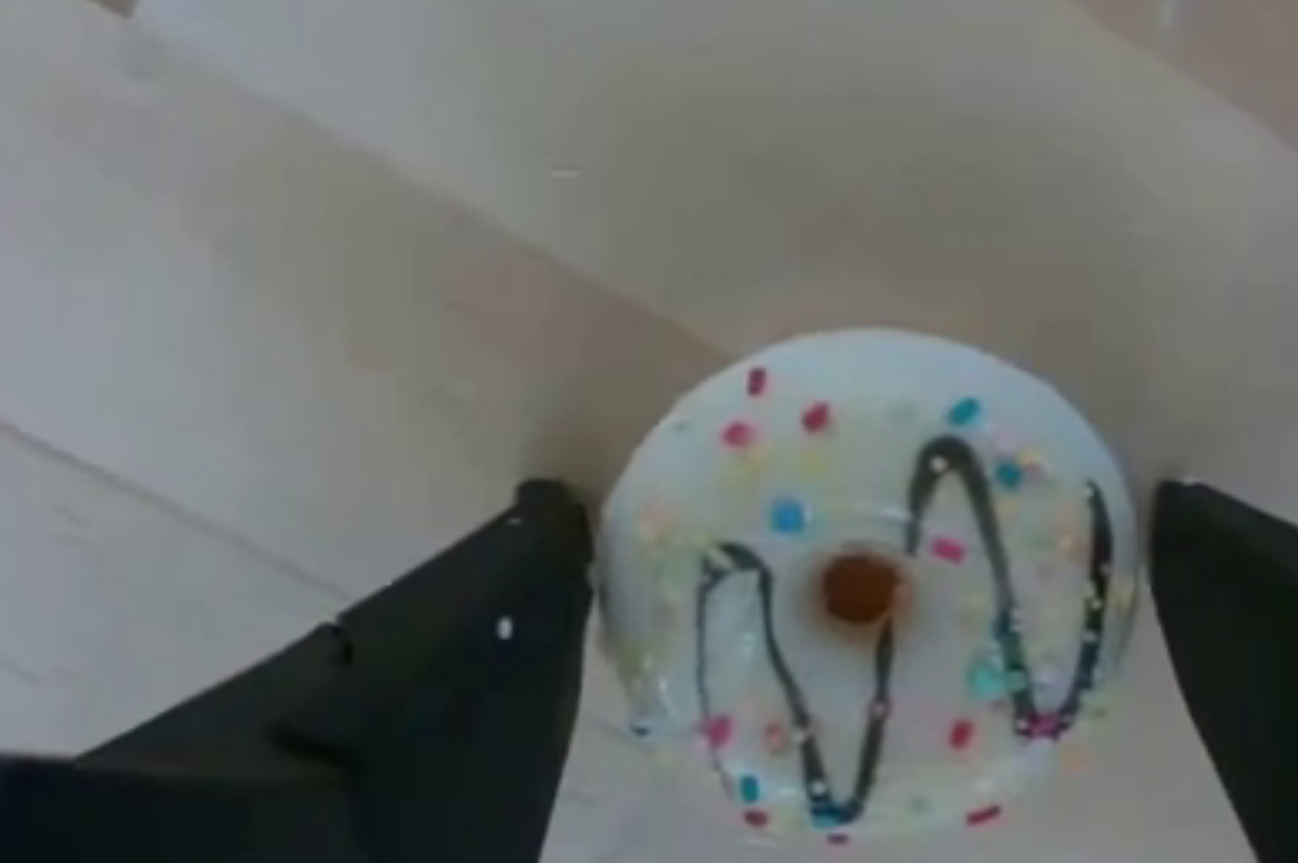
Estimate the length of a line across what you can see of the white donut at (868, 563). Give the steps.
Real size ~ 4.8 cm
Edge pixels: (603, 610), (1135, 557)
Apparent size = sqrt((1135 - 603)**2 + (610 - 557)**2) = 535 px
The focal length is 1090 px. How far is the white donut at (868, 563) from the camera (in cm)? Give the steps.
Depth = focal length * real size / apparent size = 1090 * 4.8 / 535 = 9.8 cm
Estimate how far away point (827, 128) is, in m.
0.095
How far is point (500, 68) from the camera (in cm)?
9.4
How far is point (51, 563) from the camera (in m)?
0.110
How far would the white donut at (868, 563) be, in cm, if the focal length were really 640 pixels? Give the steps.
Depth = focal length * real size / apparent size = 640 * 4.8 / 535 = 5.7 cm
